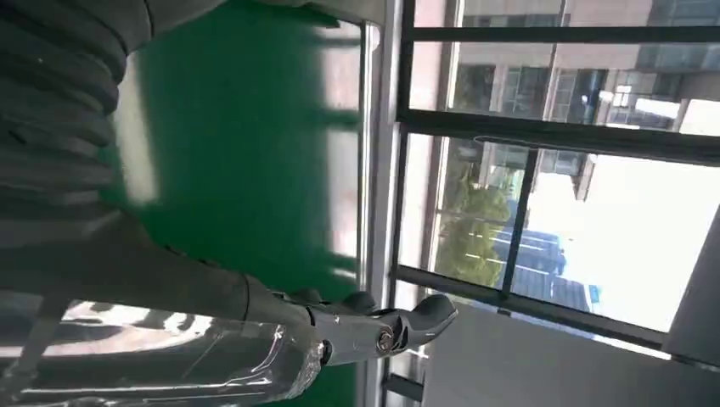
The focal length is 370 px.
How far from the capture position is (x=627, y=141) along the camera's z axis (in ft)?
7.43

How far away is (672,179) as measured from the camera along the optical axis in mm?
2210

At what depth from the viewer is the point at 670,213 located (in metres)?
2.23

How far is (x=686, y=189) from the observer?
219.2 cm

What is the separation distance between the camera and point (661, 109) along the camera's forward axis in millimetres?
2195

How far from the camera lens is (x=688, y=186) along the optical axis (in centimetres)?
218.8

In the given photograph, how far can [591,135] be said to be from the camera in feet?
7.68
